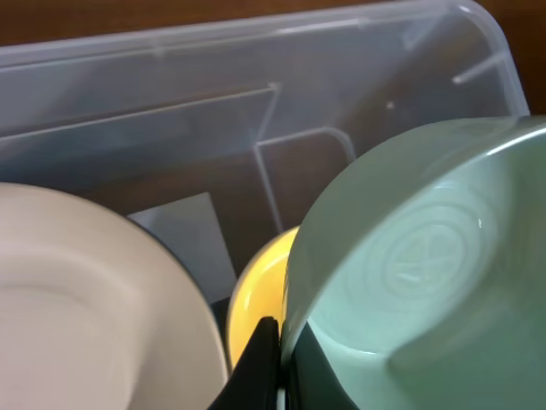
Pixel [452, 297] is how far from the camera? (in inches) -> 5.3
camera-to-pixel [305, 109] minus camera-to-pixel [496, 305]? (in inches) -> 4.0
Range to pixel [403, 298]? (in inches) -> 5.1
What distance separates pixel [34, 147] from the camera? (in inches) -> 6.8
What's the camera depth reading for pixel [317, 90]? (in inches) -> 8.1
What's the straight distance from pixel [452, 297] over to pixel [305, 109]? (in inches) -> 5.7
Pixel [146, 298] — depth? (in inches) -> 8.0
